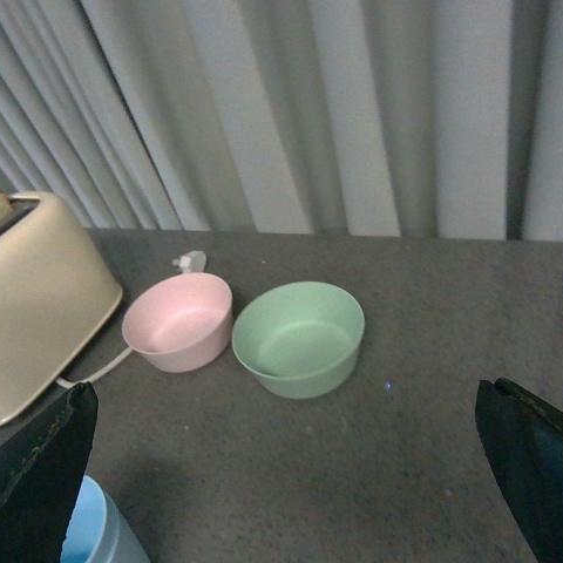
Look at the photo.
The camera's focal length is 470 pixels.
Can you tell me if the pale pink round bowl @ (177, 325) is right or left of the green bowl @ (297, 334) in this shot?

left

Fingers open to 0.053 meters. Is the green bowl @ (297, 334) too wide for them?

Yes.

